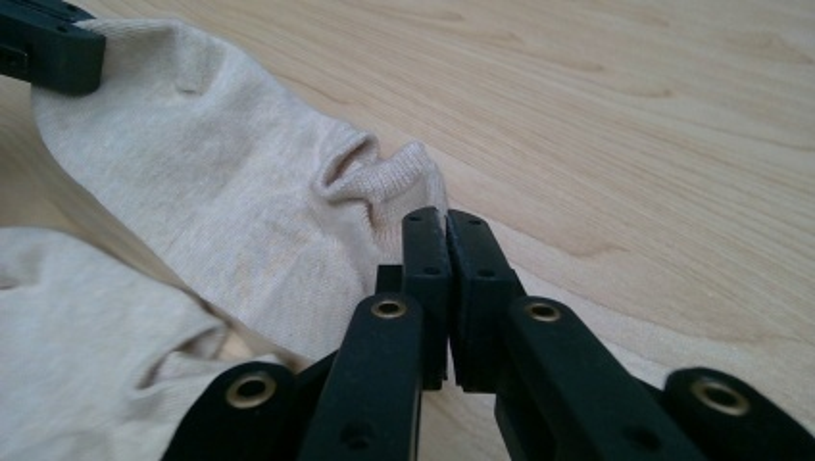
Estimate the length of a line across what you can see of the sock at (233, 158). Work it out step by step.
Actual size ≈ 7.9 cm
Edge pixels: (168, 263), (279, 85)
Size in the image = √((279 − 168)² + (263 − 85)²) = 210 px
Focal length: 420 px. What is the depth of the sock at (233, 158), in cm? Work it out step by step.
Distance = focal length × actual size ÷ size in the image = 420 × 7.9 ÷ 210 = 15.8 cm
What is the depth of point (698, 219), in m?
0.152
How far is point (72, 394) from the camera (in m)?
0.120
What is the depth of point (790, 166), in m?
0.164
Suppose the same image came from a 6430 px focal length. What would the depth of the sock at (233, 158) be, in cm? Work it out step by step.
Distance = focal length × actual size ÷ size in the image = 6430 × 7.9 ÷ 210 = 241.9 cm
